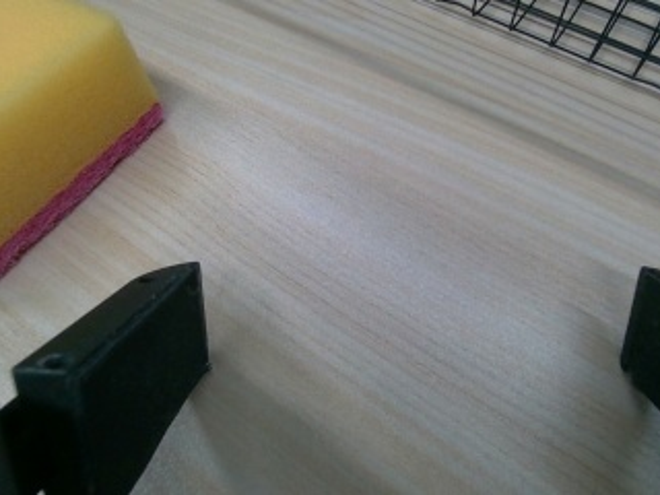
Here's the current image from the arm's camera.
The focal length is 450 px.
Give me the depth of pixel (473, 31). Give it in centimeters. 14.2 cm
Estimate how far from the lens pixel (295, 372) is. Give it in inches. 3.8 in
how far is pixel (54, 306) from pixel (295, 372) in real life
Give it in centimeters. 5.9 cm
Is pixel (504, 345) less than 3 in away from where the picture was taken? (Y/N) N
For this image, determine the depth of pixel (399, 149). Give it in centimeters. 12.2 cm
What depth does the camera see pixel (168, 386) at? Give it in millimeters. 72 mm
